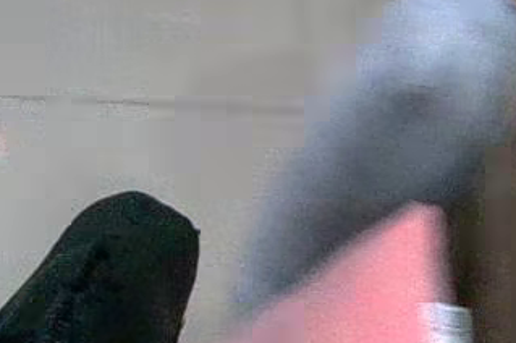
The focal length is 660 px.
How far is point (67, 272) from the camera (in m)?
0.072
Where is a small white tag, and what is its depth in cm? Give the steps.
Location: (448, 327)
Edge pixels: (429, 329), (472, 325)
Size in the image = √((472 - 429)² + (329 - 325)²) = 43 px
Real size ≈ 2.5 cm
Distance = focal length × real size / size in the image = 660 × 2.5 / 43 = 38.4 cm
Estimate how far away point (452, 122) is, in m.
0.435
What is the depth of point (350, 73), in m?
0.473
